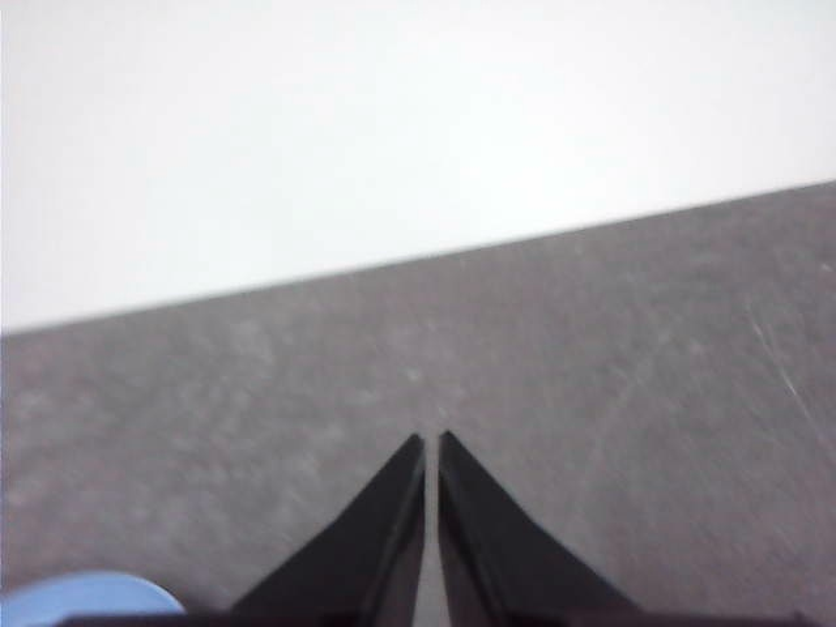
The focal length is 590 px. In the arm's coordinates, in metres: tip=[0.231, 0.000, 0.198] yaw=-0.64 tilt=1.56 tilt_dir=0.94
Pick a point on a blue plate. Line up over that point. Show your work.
Blue plate: at (84, 598)
Where the gripper would land: below the image
Error right in the image ~ -0.238 m
Error up in the image ~ 0.144 m
Image right, in the arm's axes = (cos(yaw), sin(yaw)) = (cos(-0.64), sin(-0.64)) = (0.802, -0.597)
Image up, in the arm's axes = (-sin(yaw), cos(yaw)) = (0.597, 0.802)
Move = error right * image right + error up * image up = -0.238 * (0.802, -0.597) + 0.144 * (0.597, 0.802) = (-0.105, 0.258) m
Goal = tip + move = (0.231, 0.000) + (-0.105, 0.258) = (0.126, 0.258) m
Distance to move = sqrt((-0.105)**2 + 0.258**2) = 0.279 m
Lined up before moving (within 0.02 m)? 0.279 >= 0.02, so no
